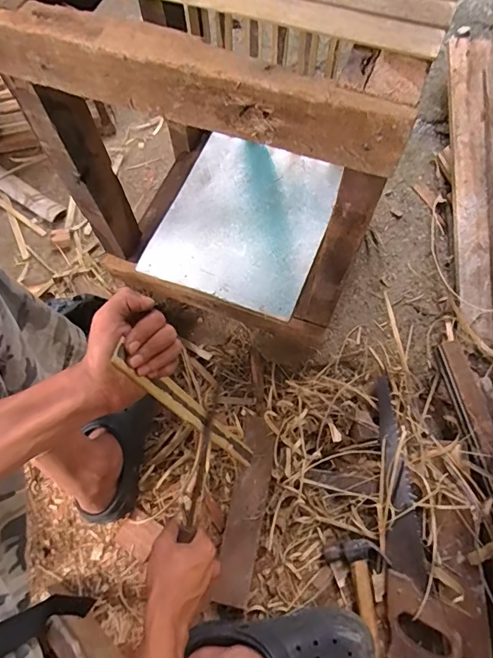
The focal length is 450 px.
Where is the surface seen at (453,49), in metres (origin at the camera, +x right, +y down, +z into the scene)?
(0.474, -0.639, 1.021)

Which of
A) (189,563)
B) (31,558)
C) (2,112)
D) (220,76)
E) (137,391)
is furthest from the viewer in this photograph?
(2,112)

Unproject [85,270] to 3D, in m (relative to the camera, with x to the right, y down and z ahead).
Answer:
(-0.323, -0.117, 0.892)

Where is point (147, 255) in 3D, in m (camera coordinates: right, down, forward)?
(-0.176, -0.131, 0.792)

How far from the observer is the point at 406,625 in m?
0.65

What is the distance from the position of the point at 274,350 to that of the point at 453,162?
54.9 cm

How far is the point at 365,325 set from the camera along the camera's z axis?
0.84m

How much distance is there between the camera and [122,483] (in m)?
0.70

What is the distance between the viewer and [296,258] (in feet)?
2.52

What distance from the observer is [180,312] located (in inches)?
34.42

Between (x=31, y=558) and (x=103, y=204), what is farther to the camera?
(x=31, y=558)

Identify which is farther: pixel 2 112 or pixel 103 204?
pixel 2 112

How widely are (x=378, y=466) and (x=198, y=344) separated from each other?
385 mm

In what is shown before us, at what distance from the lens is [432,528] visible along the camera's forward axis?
656mm

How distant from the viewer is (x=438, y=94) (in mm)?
1080

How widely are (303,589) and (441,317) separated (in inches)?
20.55

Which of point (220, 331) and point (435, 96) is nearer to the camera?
point (220, 331)

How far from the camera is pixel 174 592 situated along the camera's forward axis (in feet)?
1.57

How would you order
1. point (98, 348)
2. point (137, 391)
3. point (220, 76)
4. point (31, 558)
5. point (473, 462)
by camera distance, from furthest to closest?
point (31, 558), point (473, 462), point (137, 391), point (98, 348), point (220, 76)

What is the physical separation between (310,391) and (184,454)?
0.807 ft

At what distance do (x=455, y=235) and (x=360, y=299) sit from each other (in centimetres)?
23.0

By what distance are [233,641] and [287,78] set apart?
26.41 inches

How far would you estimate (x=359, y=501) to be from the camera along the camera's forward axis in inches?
27.62
